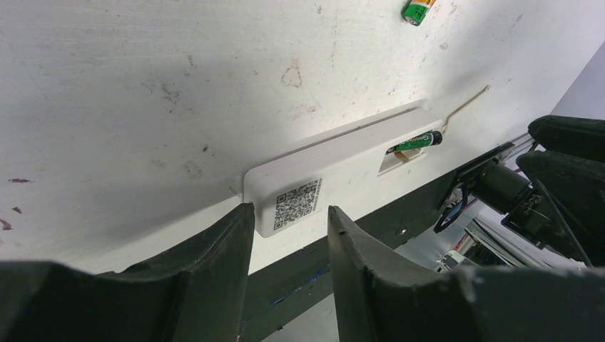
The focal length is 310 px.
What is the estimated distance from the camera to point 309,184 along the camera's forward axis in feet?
0.518

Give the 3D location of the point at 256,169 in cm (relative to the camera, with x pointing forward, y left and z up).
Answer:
(15.3, 2.2, 0.3)

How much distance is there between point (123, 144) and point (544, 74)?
0.483 metres

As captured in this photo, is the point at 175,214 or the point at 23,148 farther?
the point at 175,214

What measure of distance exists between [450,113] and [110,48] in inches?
10.44

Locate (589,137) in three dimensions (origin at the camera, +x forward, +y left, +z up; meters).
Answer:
(0.168, -0.159, 0.020)

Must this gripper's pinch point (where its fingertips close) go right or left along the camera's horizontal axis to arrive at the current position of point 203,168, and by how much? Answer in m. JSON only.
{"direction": "left", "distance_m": 0.038}

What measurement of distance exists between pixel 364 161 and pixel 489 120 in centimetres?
26.3

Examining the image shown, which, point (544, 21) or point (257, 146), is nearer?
point (257, 146)

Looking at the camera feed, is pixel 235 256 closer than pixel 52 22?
No

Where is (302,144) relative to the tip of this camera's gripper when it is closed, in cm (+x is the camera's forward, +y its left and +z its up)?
(1.9, -0.6, 3.3)

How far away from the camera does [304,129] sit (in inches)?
6.39

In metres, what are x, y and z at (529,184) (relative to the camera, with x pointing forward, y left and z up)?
(0.426, -0.318, -0.014)

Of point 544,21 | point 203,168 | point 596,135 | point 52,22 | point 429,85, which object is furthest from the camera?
point 544,21

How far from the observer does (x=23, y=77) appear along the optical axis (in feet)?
0.261

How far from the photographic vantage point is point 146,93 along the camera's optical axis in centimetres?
10.1

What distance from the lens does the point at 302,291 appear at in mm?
301

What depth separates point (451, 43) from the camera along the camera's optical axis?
0.668 feet

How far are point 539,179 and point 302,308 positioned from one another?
0.823 feet

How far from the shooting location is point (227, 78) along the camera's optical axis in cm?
11.7

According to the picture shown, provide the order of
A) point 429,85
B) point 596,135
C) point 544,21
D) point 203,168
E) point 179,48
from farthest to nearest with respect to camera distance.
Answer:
point 544,21 > point 429,85 > point 596,135 > point 203,168 > point 179,48

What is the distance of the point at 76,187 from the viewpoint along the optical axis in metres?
0.105

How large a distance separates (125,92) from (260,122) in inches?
2.25

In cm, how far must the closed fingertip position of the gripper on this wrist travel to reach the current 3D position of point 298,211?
1.8

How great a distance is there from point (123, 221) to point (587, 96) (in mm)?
778

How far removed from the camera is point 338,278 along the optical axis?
0.334ft

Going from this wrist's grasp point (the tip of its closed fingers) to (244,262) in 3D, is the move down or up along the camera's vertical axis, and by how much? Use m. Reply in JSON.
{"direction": "down", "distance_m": 0.019}
